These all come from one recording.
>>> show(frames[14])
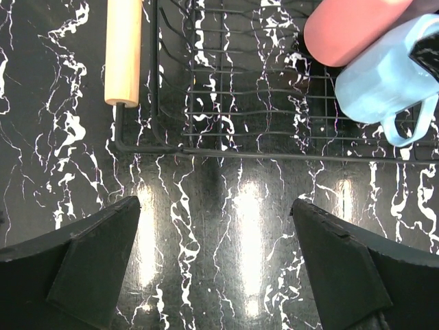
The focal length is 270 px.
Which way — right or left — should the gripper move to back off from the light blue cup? Left
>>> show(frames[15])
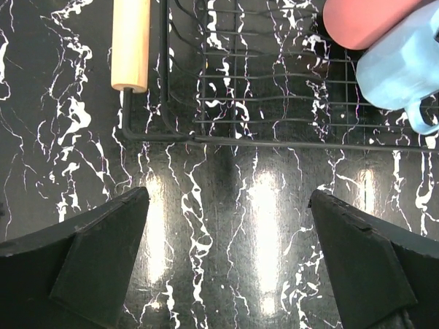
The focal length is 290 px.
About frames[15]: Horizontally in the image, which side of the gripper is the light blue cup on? Right
